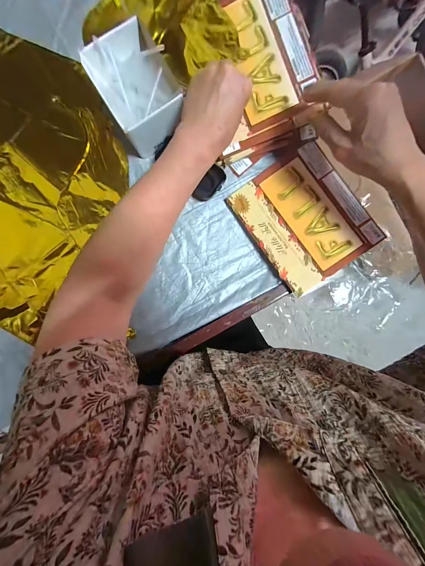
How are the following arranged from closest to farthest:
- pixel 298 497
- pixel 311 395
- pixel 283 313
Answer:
pixel 298 497
pixel 311 395
pixel 283 313

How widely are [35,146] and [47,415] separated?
422mm

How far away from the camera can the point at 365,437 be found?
22.1 centimetres

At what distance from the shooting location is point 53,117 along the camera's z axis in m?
0.39

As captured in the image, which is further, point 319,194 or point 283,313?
point 283,313

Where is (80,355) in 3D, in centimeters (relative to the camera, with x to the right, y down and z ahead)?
(-10.7, 5.8, 19.1)

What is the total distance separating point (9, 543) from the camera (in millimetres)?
120

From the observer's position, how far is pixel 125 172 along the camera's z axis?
38.8 cm

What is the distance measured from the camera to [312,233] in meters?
0.37

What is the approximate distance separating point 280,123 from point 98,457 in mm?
440

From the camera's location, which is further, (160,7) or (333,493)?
(160,7)

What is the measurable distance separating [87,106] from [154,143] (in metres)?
0.14

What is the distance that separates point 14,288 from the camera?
0.40 m

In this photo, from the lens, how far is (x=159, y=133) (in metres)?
0.34

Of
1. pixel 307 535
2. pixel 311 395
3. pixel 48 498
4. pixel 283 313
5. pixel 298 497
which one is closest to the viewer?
pixel 48 498

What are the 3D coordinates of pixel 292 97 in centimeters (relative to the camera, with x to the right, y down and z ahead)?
(11.7, -27.1, 34.7)

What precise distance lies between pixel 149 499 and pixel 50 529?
0.06 m

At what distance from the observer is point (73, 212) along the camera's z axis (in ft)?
1.29

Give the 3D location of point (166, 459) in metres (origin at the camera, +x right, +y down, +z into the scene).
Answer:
(-0.037, 0.142, 0.191)

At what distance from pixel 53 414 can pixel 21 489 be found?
3.9 centimetres

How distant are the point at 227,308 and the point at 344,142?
0.26m

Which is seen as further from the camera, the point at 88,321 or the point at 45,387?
the point at 88,321

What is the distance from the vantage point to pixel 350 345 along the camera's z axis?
1125 mm
